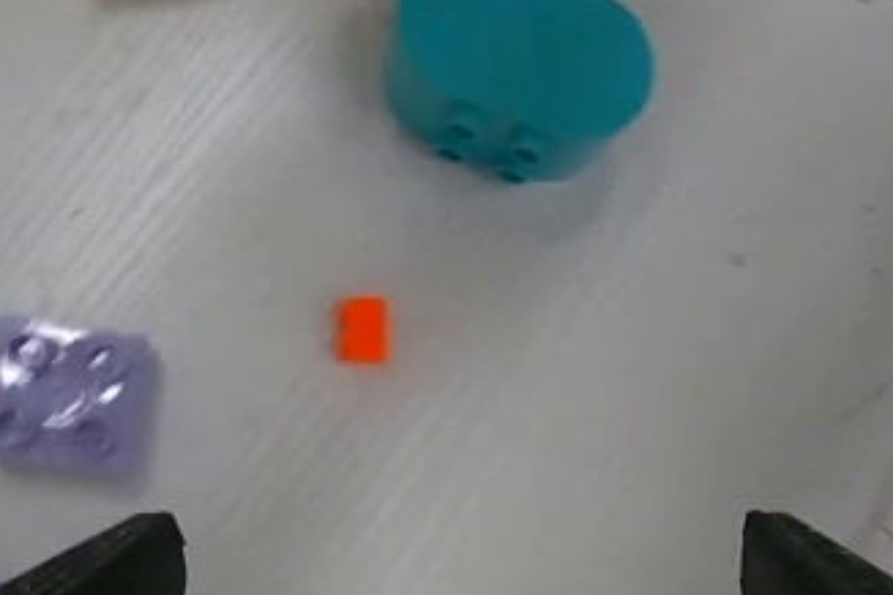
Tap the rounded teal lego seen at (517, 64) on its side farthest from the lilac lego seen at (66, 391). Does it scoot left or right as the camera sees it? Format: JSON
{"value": "left"}
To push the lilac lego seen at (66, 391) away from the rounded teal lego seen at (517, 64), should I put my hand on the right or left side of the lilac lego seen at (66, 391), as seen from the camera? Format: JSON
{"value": "right"}
